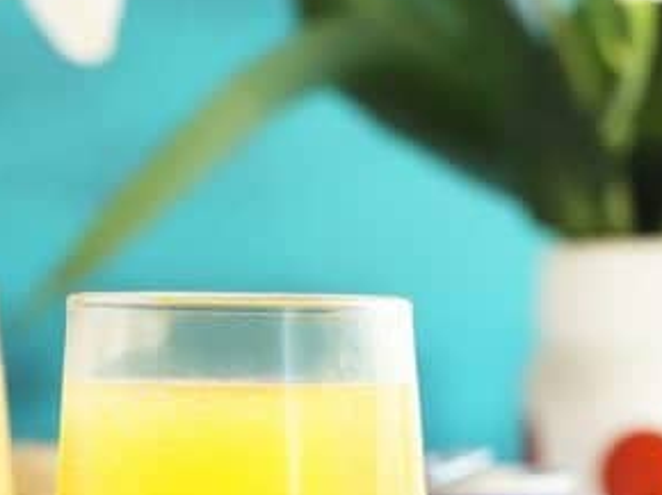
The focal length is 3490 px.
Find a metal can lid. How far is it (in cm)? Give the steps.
Pixel: (491, 480)
Edge pixels: (428, 475), (571, 487)
Apparent size = sqrt((571 - 428)**2 + (487 - 475)**2) = 144 px
True size ~ 2.8 cm
Distance from the camera = focal length * true size / apparent size = 3490 * 2.8 / 144 = 67.9 cm
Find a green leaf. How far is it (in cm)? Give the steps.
Pixel: (218, 135)
Edge pixels: (35, 295), (359, 17)
Apparent size = sqrt((359 - 35)**2 + (295 - 17)**2) = 427 px
True size ~ 11.0 cm
Distance from the camera = focal length * true size / apparent size = 3490 * 11.0 / 427 = 89.9 cm
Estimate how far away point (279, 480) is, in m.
0.533
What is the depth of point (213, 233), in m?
1.081
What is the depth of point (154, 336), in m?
0.534
